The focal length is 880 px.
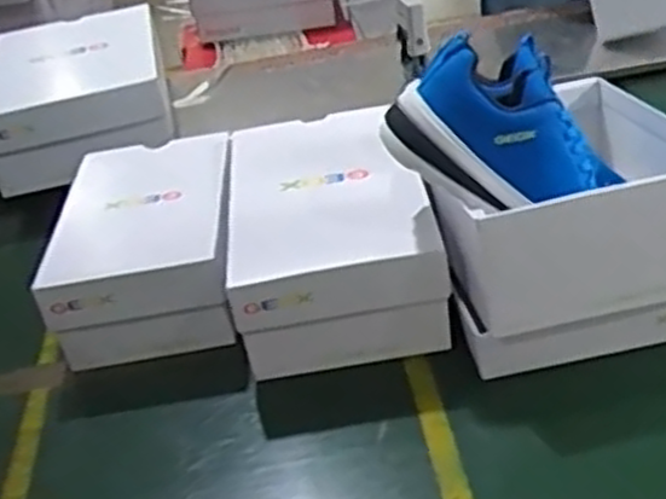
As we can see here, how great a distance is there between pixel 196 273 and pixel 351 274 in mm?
148

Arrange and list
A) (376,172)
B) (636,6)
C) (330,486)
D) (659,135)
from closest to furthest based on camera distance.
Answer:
1. (330,486)
2. (376,172)
3. (659,135)
4. (636,6)

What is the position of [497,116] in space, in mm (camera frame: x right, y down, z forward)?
(133, -108, 709)

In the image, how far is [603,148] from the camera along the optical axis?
991mm

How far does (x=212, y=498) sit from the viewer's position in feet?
2.296

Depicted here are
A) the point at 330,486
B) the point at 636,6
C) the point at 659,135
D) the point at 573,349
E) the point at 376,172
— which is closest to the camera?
the point at 330,486

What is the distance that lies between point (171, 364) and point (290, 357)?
130 millimetres

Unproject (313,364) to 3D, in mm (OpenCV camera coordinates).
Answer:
(-17, 103, 793)

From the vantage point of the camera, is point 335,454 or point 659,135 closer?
point 335,454

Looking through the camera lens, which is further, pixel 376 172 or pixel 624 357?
pixel 376 172

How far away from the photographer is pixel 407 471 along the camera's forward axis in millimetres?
687

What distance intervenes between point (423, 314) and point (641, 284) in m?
0.185

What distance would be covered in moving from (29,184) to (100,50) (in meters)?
0.206

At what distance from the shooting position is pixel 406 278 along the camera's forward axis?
0.752 meters

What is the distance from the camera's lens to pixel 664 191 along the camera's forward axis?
680 millimetres

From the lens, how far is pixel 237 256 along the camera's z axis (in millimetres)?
798

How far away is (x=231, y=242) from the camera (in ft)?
2.636

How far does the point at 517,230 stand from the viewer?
2.222 ft

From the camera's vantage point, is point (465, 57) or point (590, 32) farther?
point (590, 32)

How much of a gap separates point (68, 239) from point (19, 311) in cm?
29.4

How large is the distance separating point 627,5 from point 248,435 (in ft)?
2.738

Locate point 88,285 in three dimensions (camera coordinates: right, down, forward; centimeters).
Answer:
(-21.7, 3.2, 79.3)

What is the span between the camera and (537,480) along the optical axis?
668 millimetres
